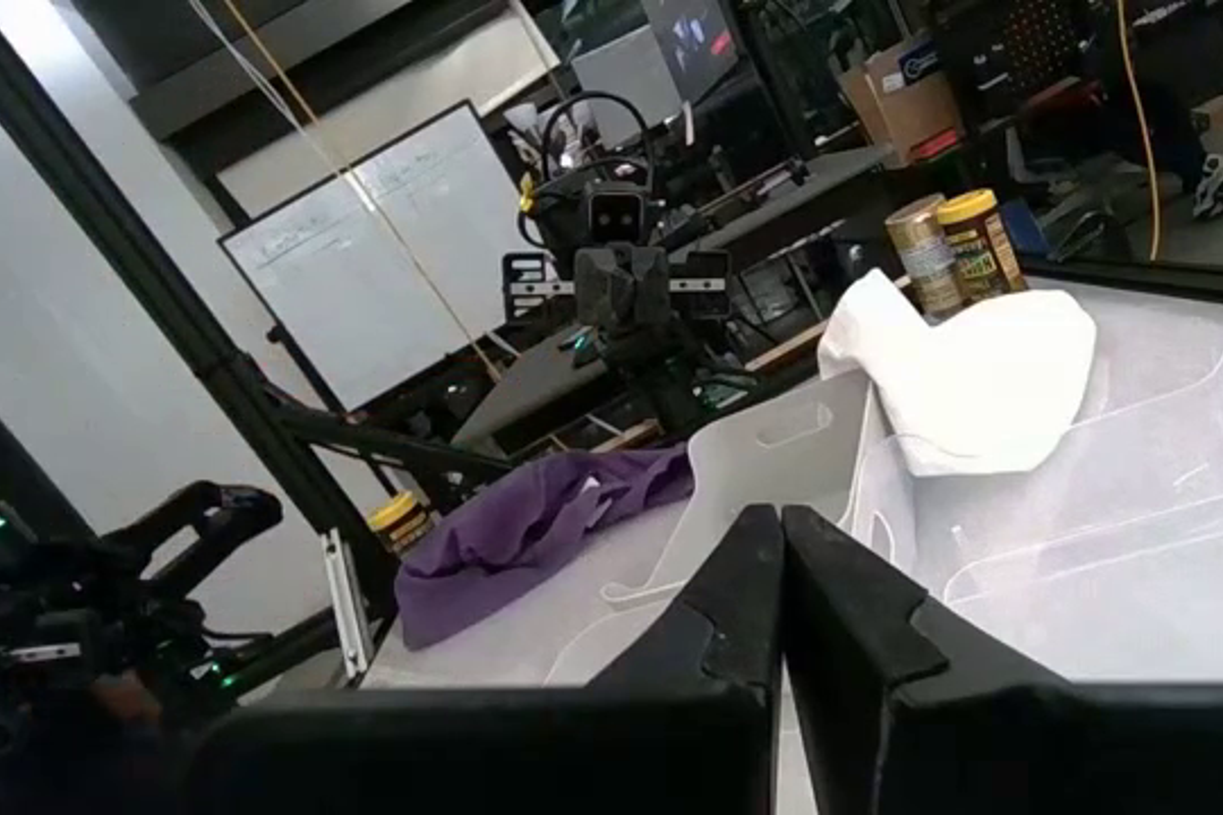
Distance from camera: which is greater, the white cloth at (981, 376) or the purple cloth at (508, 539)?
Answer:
Measured from the camera, the farther of the white cloth at (981, 376) and the purple cloth at (508, 539) is the purple cloth.
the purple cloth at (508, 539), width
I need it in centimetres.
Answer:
The real width of the purple cloth at (508, 539) is roughly 10.0 cm.
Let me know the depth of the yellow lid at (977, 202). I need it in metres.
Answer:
From the lens, the yellow lid at (977, 202) is about 0.626 m away.
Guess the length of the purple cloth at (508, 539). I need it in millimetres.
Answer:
The span of the purple cloth at (508, 539) along its longest direction is 265 mm.
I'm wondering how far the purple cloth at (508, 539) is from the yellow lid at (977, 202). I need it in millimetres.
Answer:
Straight-line distance, the yellow lid at (977, 202) to the purple cloth at (508, 539): 507 mm.
